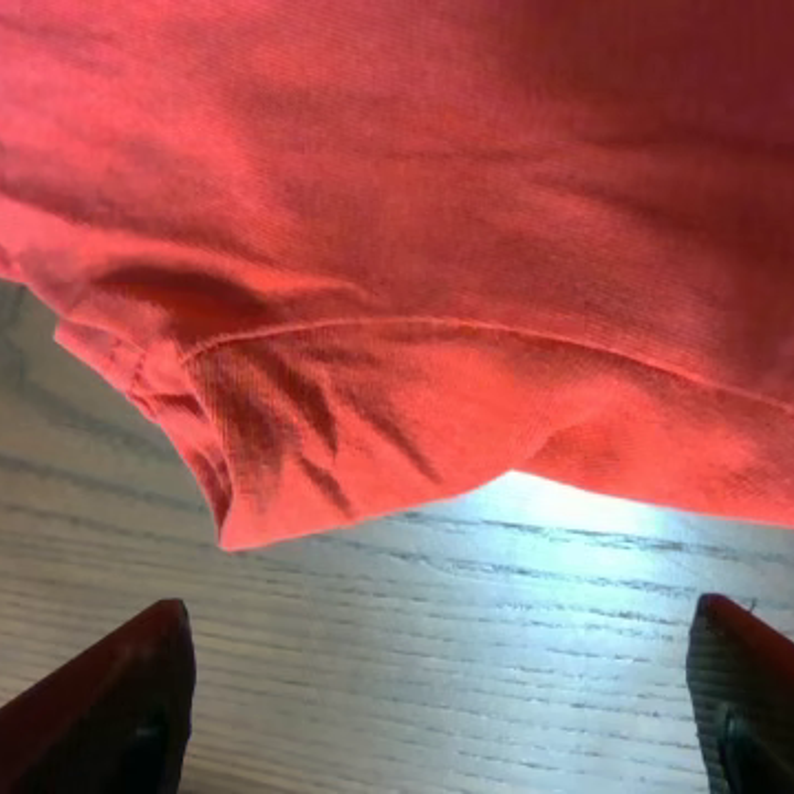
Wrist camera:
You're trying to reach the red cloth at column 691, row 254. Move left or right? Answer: right
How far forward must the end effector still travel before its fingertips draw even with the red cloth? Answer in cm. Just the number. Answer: 4.1
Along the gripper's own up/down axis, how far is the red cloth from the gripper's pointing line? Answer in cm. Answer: up by 4.4
